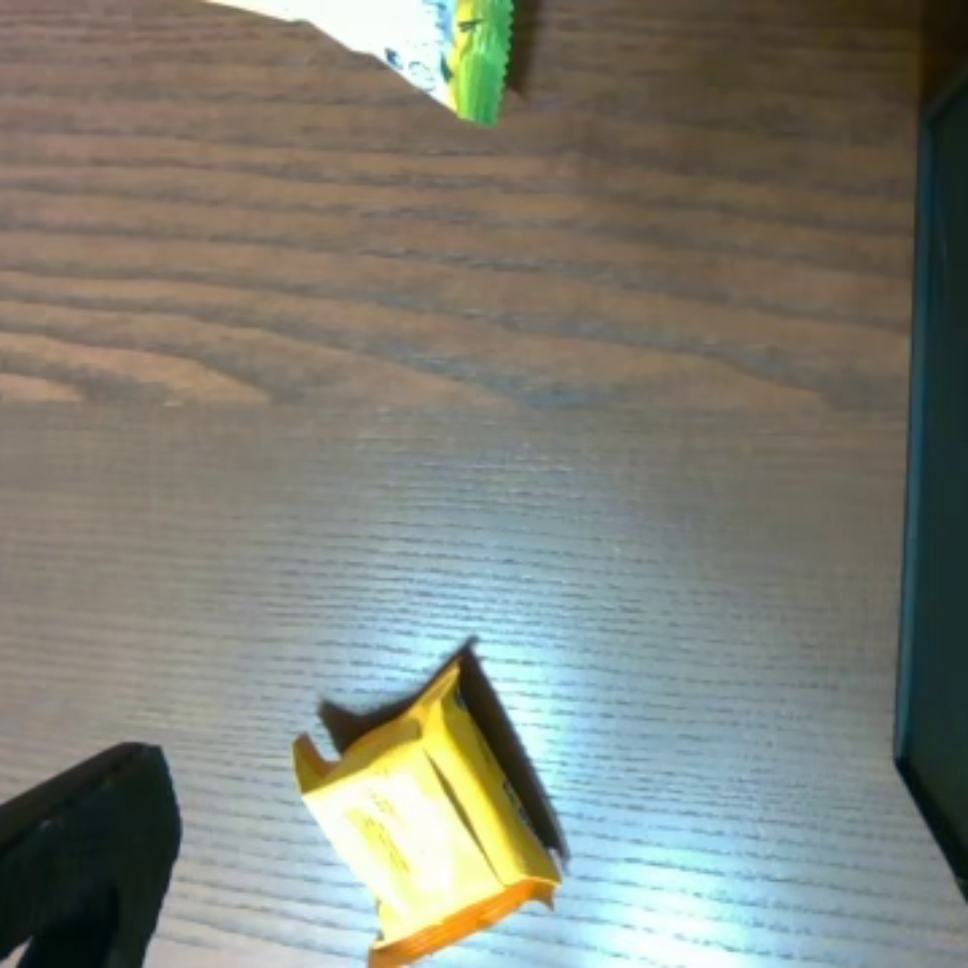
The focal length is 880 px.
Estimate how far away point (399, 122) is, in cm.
24.3
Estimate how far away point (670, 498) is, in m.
0.249
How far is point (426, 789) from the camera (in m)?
0.241
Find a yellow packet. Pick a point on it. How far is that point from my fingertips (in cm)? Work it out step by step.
Where the fingertips would meet: pixel (560, 792), depth ≈ 9.5 cm
Yellow packet: pixel (415, 808), depth ≈ 24.2 cm
Ahead = object depth - fingertip depth = 24.2 - 9.5 = 14.7 cm
Right of the fingertips ≈ -4.2 cm
Down from the fingertips ≈ 5.6 cm
Total distance = √(ahead² + right² + down²) = √(14.7² + (-4.2)² + 5.6²) = 16.3 cm
